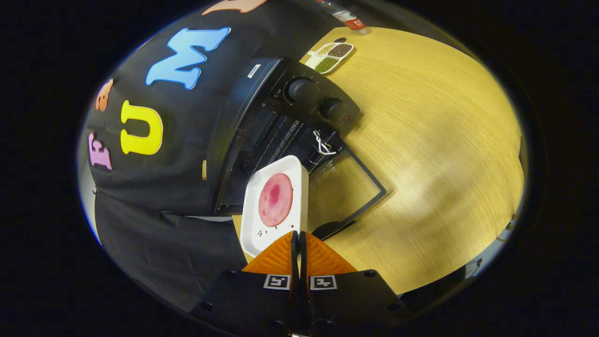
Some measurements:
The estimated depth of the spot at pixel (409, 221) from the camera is 16.1 cm.
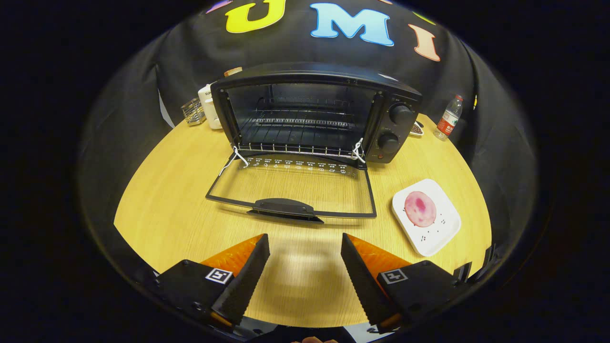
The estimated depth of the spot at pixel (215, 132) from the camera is 41.2 cm.
